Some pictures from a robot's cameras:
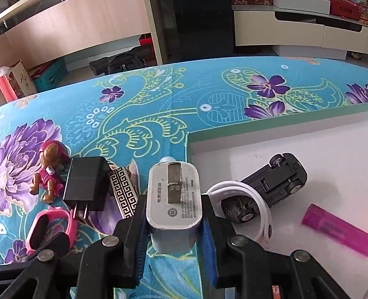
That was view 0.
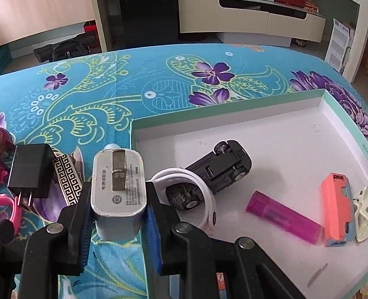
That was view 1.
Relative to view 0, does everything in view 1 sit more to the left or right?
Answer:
left
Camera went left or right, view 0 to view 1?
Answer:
right
